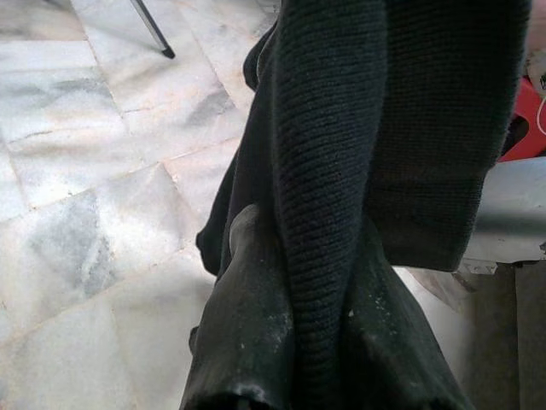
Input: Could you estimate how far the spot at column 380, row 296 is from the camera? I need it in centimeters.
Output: 5.8 cm.
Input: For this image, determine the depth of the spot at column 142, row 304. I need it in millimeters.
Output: 730 mm.
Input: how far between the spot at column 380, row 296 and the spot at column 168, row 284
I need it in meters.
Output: 0.756 m.
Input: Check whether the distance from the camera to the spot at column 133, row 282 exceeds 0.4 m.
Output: Yes.
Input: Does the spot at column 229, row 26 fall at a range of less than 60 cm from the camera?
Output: No.
